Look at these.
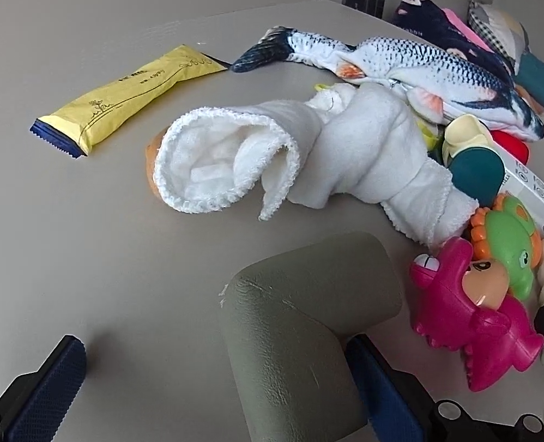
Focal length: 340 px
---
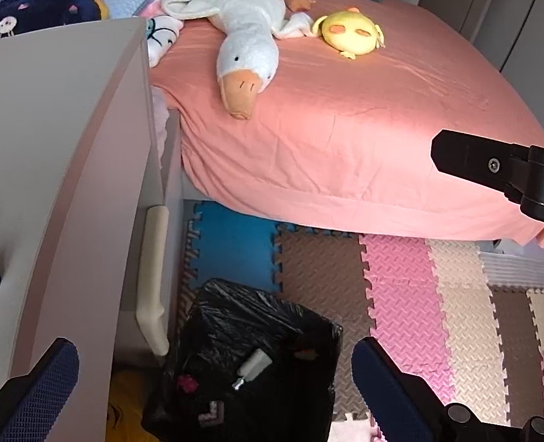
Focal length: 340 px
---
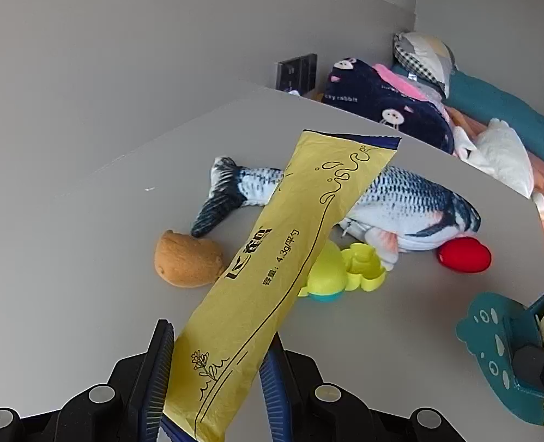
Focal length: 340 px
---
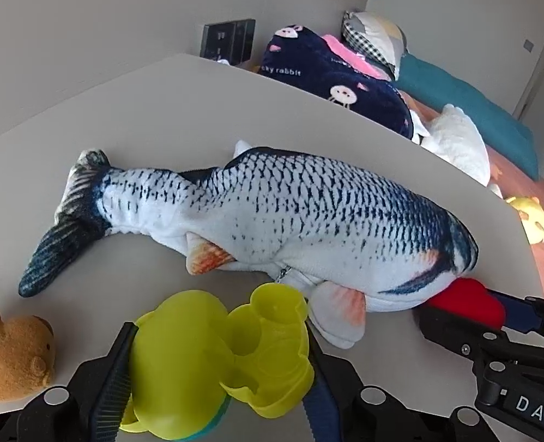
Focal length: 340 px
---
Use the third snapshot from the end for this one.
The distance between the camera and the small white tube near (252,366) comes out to seventy-seven centimetres.
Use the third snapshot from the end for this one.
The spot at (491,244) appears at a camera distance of one hundred twenty-six centimetres.
